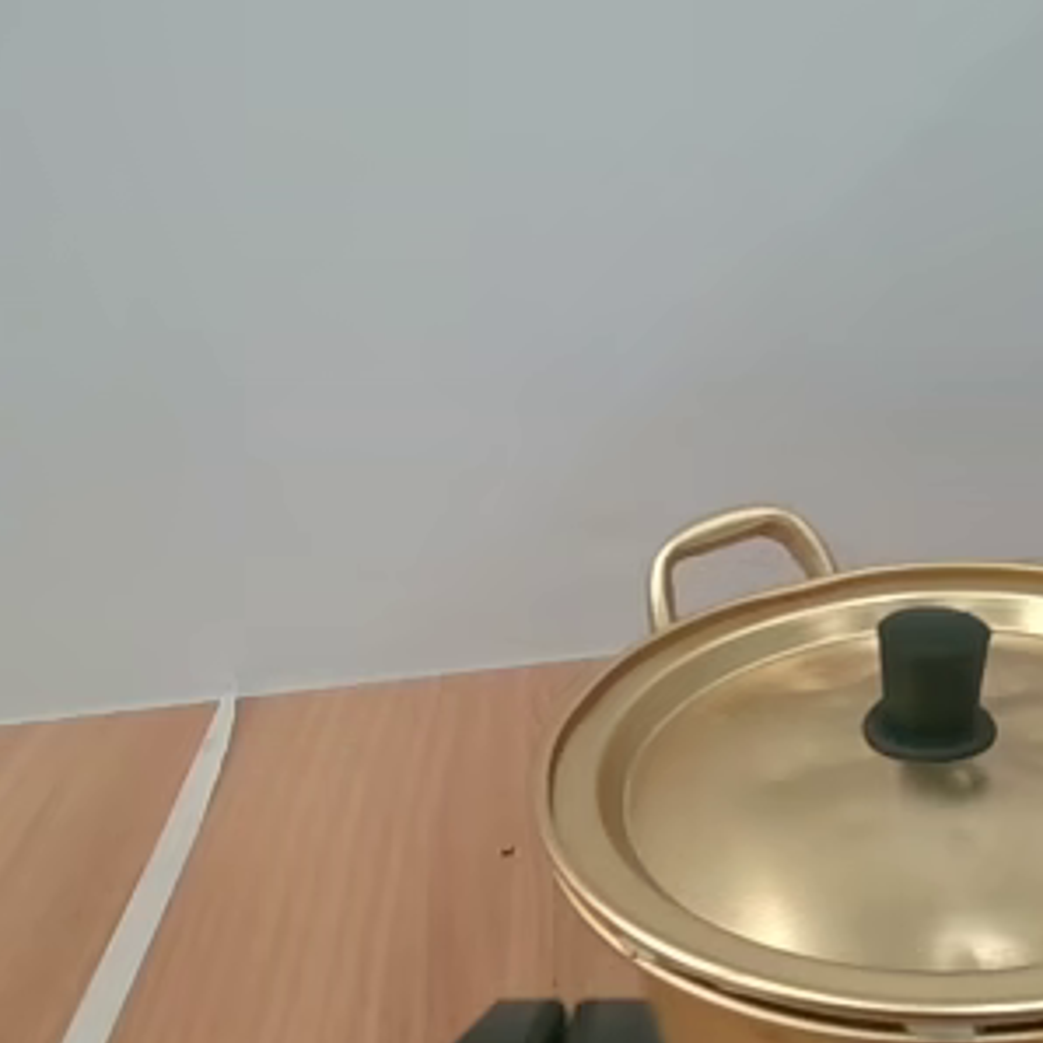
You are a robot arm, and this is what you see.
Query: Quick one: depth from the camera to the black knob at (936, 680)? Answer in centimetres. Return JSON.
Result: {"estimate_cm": 27.1}
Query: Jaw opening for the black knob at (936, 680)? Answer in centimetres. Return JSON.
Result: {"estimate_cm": 2.0}
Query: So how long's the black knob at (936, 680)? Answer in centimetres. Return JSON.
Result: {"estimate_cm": 3.2}
